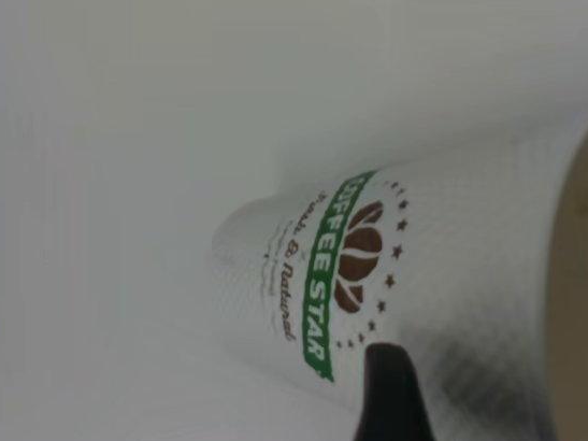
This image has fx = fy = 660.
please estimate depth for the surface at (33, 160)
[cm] 38.5 cm
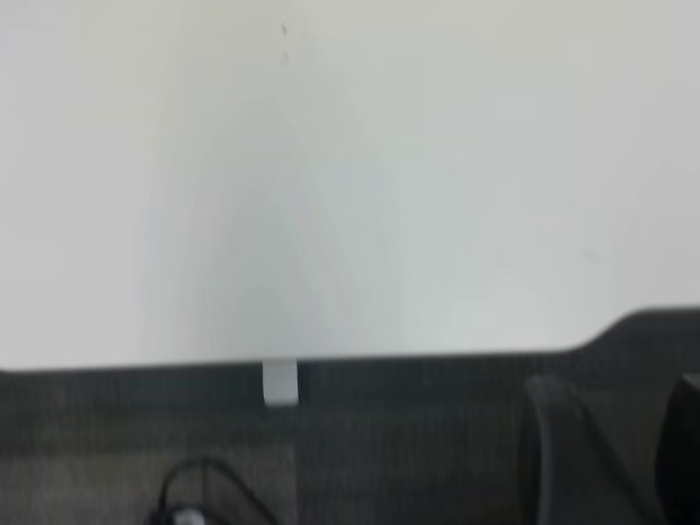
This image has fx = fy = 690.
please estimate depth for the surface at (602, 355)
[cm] 127.7 cm
